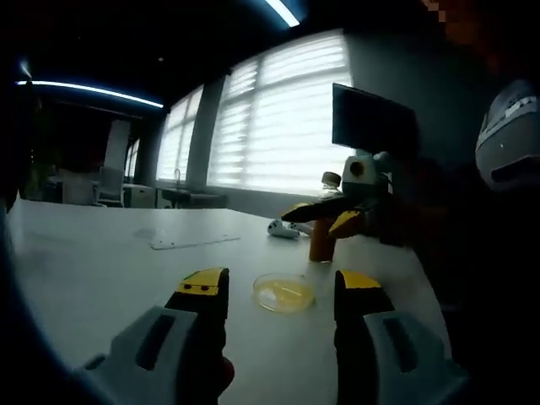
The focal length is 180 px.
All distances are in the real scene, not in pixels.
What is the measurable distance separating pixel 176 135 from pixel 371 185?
12.098 ft

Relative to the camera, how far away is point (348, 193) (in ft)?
0.98

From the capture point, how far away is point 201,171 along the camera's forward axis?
2.29 m

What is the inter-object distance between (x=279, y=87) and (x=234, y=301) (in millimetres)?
1985

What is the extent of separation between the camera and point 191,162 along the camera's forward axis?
2477mm

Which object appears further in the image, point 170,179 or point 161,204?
point 170,179

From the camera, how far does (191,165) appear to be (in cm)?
245.9

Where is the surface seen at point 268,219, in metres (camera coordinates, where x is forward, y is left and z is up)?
(1.053, 0.049, -0.140)

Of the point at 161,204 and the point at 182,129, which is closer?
the point at 161,204

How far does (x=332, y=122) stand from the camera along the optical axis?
844 mm

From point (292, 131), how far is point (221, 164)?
3.176 ft

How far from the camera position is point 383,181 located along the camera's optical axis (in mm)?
259

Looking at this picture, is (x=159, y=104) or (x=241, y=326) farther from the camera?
(x=159, y=104)

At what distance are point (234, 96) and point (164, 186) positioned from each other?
2240mm

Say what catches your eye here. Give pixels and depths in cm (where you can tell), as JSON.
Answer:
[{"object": "white worktop", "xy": [101, 270]}, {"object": "Petri dish", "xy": [284, 293], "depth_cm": 27.3}]

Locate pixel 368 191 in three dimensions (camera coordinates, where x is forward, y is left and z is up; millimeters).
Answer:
(262, -146, 6)

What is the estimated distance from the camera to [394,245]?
1.969ft

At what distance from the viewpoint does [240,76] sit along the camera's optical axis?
208.9 centimetres
